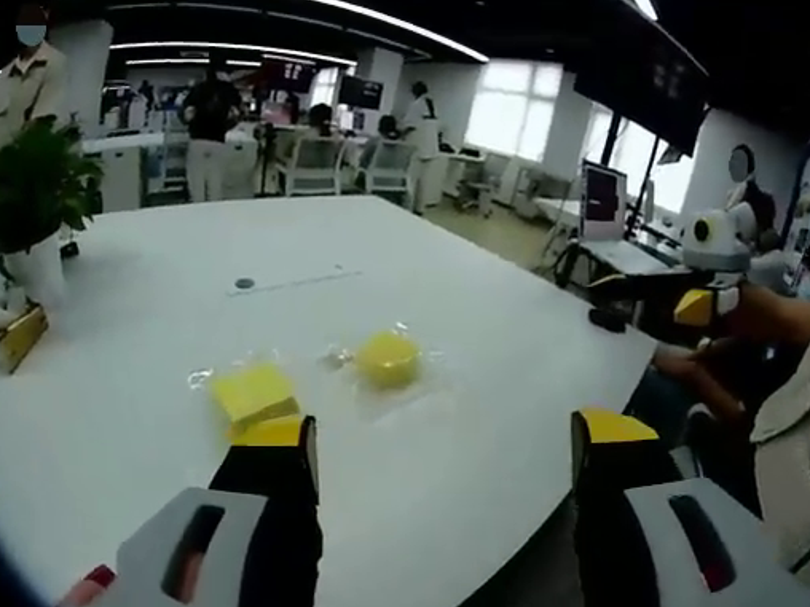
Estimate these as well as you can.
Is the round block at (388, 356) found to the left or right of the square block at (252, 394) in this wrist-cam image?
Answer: Right
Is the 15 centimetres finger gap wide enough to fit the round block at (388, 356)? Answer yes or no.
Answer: Yes
